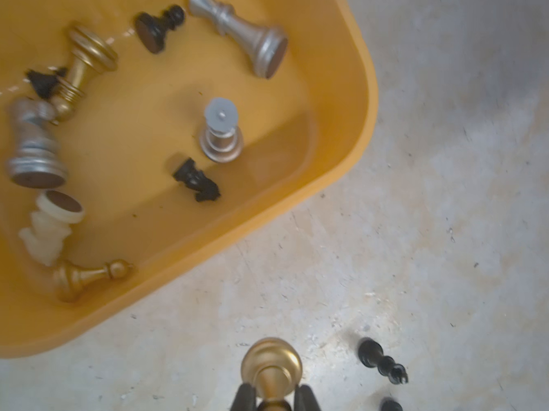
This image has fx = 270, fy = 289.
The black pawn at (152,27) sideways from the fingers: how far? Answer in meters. left 0.071
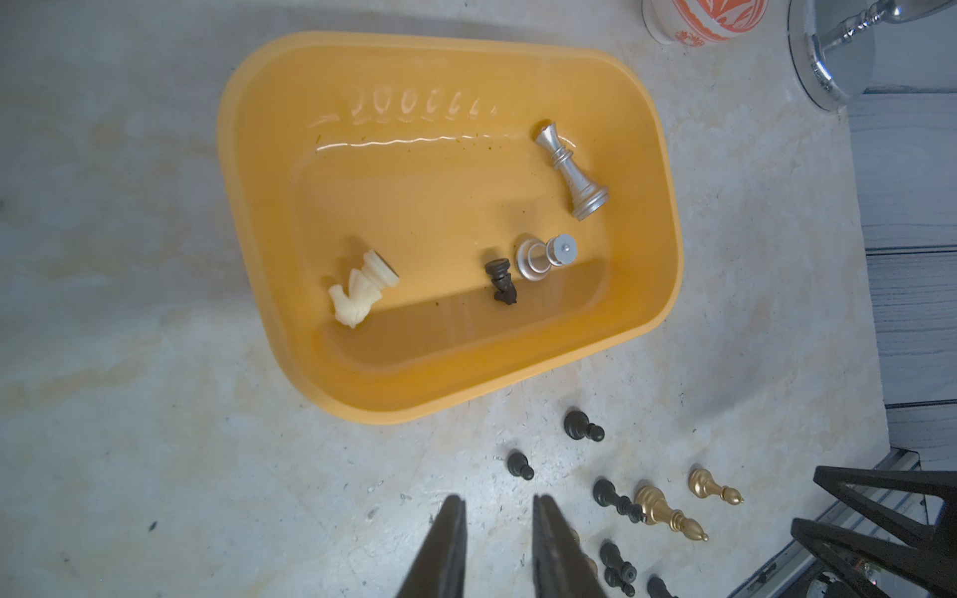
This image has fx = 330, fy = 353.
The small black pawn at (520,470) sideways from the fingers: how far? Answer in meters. right 0.023
